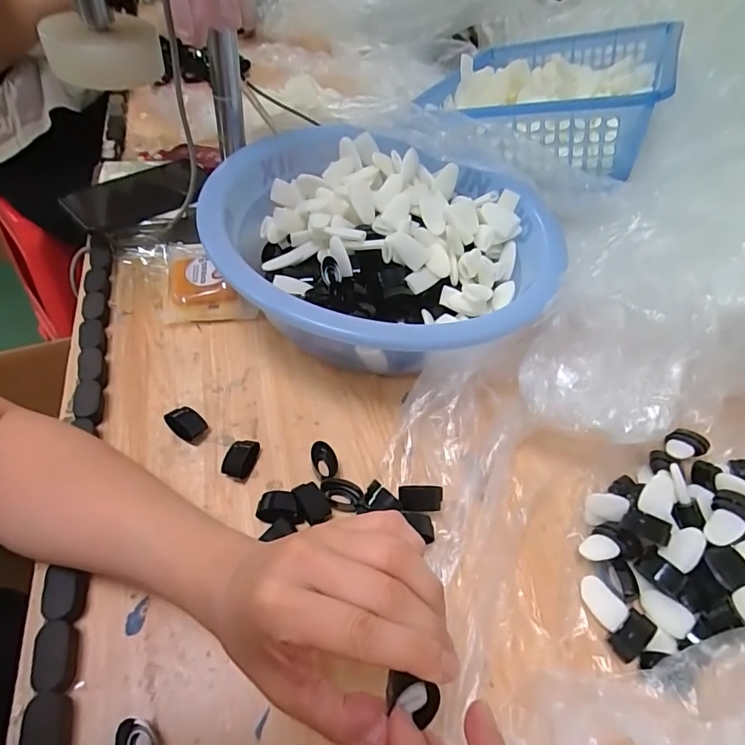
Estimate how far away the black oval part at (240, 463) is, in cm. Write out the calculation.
Opposite edges: (253, 440), (234, 480)
True span: about 3.5 cm
Span in the image = sqrt((253 - 234)^2 + (480 - 440)^2) = 44 px
Focal length: about 470 px
Distance from the camera = focal length * true span / span in the image = 470 * 3.5 / 44 = 37.4 cm
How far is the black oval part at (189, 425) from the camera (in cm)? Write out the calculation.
Opposite edges: (172, 410), (201, 439)
True span: about 3.5 cm
Span in the image = sqrt((201 - 172)^2 + (439 - 410)^2) = 41 px
Distance from the camera = focal length * true span / span in the image = 470 * 3.5 / 41 = 40.1 cm
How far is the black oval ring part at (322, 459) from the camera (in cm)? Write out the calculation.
Opposite edges: (318, 440), (329, 478)
True span: about 3.2 cm
Span in the image = sqrt((329 - 318)^2 + (478 - 440)^2) = 40 px
Distance from the camera = focal length * true span / span in the image = 470 * 3.2 / 40 = 37.6 cm
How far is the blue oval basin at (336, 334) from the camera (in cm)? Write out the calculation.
Opposite edges: (197, 200), (544, 309)
True span: about 37.5 cm
Span in the image = sqrt((544 - 197)^2 + (309 - 200)^2) = 364 px
Distance from the camera = focal length * true span / span in the image = 470 * 37.5 / 364 = 48.4 cm
